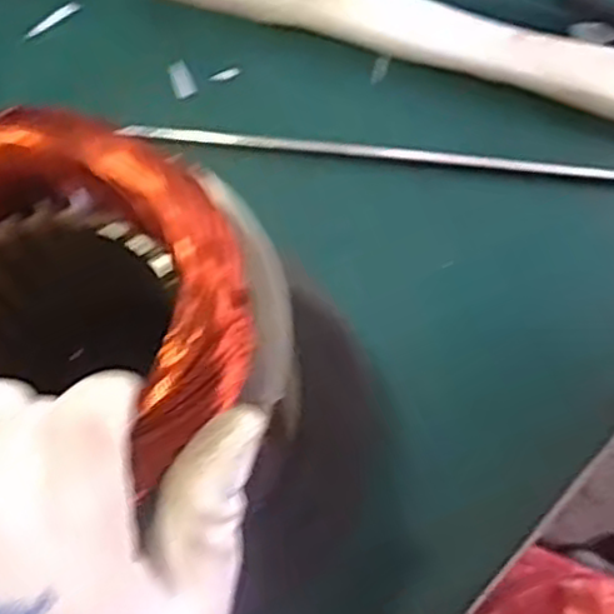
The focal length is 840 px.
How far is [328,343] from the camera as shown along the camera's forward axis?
40.4 cm

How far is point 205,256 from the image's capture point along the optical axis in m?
0.257

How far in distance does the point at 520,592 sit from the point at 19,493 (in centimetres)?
39.8

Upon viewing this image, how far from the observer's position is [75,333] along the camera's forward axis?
365 mm

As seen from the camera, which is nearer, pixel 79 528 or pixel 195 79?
pixel 79 528

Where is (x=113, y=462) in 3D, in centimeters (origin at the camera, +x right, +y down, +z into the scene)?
(-4.9, 3.9, 21.7)

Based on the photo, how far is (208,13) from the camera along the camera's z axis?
0.476 meters

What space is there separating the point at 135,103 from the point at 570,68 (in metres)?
0.238

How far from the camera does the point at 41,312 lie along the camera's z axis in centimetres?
35.5

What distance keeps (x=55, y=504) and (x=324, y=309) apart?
214mm

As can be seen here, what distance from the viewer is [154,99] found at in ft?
1.534

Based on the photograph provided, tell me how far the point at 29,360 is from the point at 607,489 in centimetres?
94.6

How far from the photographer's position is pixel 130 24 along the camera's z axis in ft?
1.574

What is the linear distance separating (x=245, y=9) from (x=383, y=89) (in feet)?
0.302

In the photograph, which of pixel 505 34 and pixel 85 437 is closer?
pixel 85 437

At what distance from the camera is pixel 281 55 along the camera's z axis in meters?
0.468

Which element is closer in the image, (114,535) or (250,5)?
(114,535)

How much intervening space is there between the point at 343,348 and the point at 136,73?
0.662 ft

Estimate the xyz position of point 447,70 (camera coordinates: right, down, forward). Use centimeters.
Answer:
(7.7, -13.0, 45.9)

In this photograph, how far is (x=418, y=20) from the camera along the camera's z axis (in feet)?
1.499

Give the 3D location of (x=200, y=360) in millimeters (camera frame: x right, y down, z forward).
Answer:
(-31, 16, 249)
